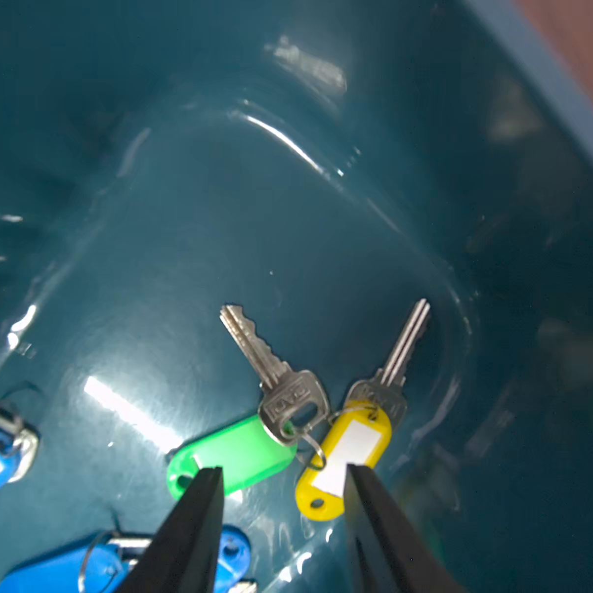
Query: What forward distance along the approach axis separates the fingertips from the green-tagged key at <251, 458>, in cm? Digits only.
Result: 2.5
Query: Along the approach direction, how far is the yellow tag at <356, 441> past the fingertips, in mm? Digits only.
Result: 29
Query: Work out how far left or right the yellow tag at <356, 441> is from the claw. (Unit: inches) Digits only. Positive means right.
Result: 1.1
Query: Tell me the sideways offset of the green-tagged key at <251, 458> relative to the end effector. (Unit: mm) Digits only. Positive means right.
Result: -13
